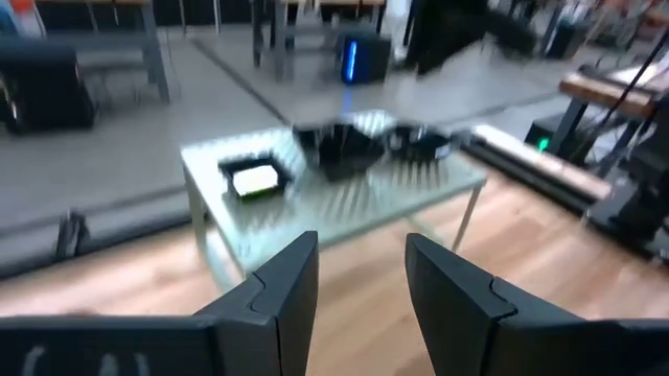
| nearer to lens (the surface at (479,68) / the surface at (166,126)) | the surface at (166,126) |
| the surface at (372,66) to the surface at (260,23) dist | 1.3 metres |
| d(the surface at (166,126), the surface at (574,153)) | 2.7 metres |
| camera-to-surface at (574,153) distance | 1.9 metres |
